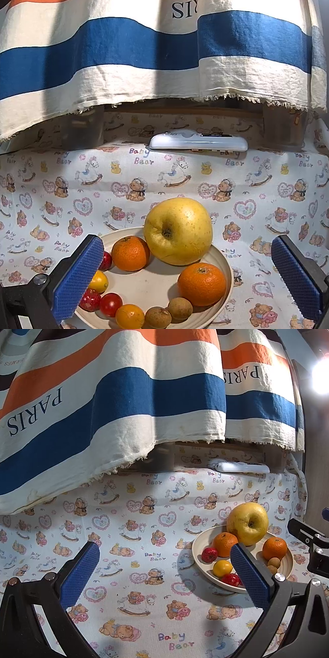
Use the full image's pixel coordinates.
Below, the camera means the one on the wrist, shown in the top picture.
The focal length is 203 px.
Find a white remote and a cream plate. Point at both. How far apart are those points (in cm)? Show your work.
White remote: at (198, 144), depth ~ 27.7 cm
Cream plate: at (155, 290), depth ~ 20.4 cm
Difference in the image plane ~ 18.2 cm
Depth difference = 27.7 - 20.4 = 7.3 cm
Total distance = sqrt(difference in the image plane**2 + depth difference**2) = sqrt(18.2**2 + 7.3**2) = 19.6 cm
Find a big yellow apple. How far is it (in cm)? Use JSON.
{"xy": [177, 231], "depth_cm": 21.5}
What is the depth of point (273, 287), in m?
0.23
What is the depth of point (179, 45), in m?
0.28
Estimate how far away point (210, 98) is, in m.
0.23
